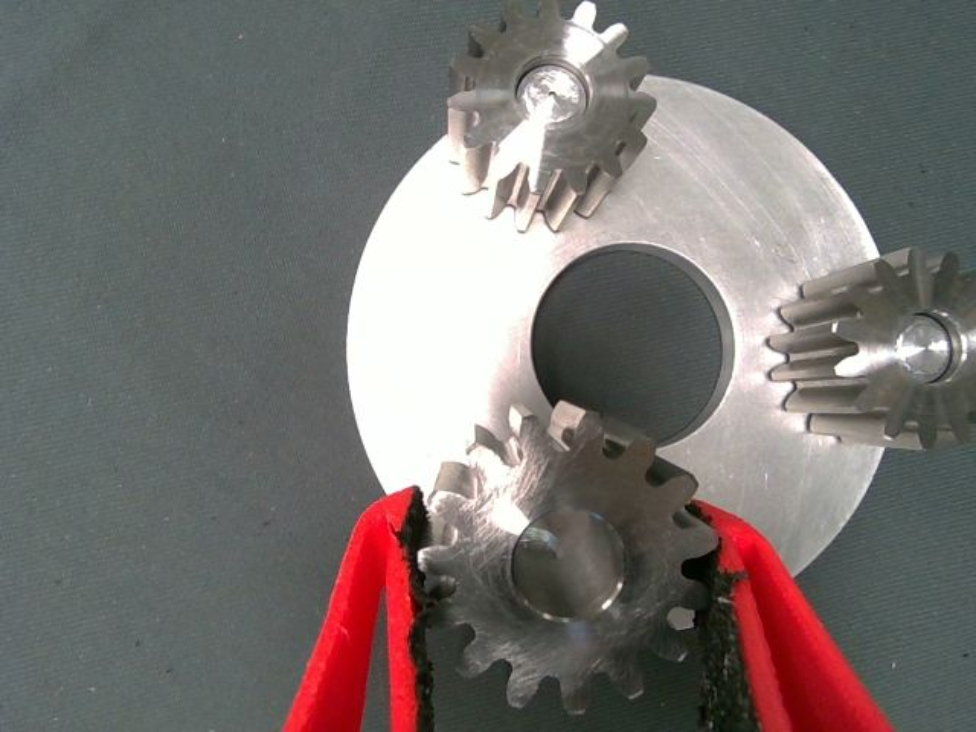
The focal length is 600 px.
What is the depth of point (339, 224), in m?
0.140
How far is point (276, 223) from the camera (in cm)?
13.9
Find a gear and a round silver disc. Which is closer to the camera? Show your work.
Gear: at (546, 107), depth ≈ 11.4 cm
Round silver disc: at (726, 199), depth ≈ 14.4 cm
Compare the depths: 11.4 < 14.4
Closer: gear
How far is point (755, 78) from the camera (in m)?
0.153
